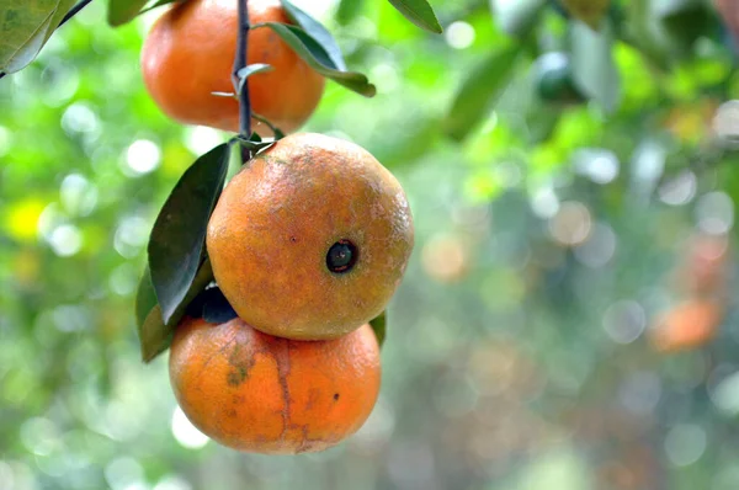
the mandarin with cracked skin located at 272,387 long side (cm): 6
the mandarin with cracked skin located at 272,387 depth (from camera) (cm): 41
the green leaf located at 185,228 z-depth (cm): 42
